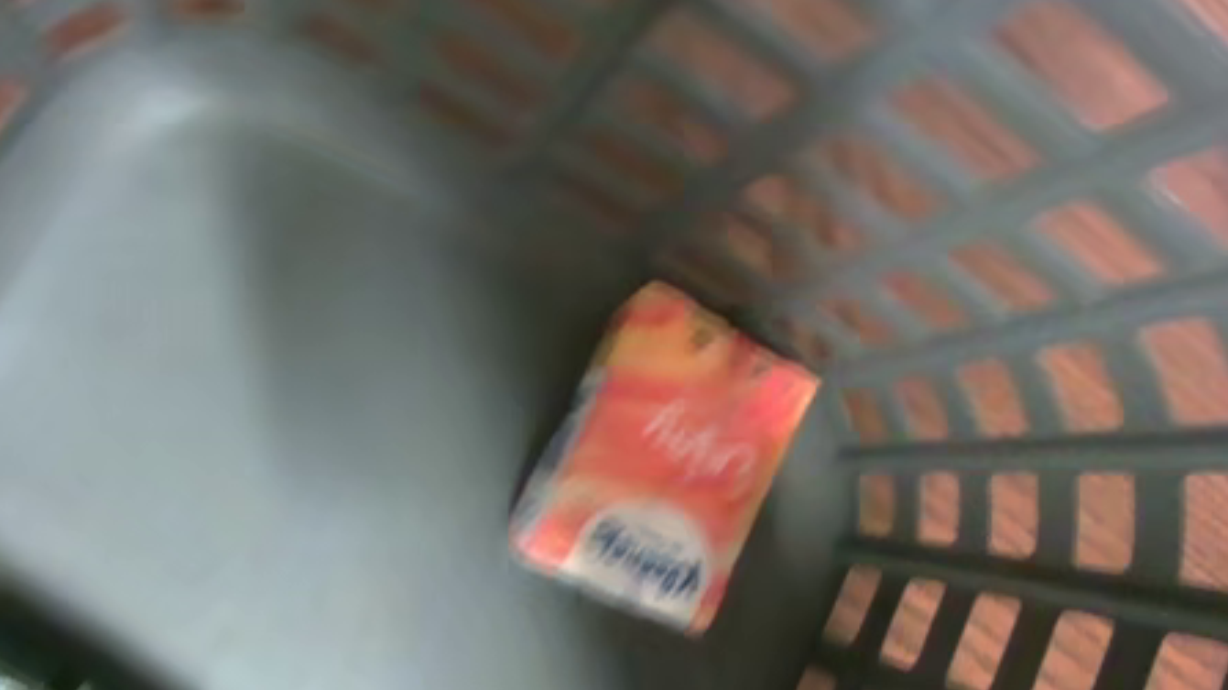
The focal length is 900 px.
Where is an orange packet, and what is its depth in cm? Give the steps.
Location: (660, 460)
Endpoints: (601, 594), (722, 323)
Span in pixels = √((722 − 601)² + (594 − 323)²) = 297 px
True span ≈ 7.2 cm
Distance from the camera = focal length × true span / span in pixels = 900 × 7.2 / 297 = 21.8 cm
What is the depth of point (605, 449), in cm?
21.3
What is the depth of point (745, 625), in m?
0.251
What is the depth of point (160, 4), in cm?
18.3
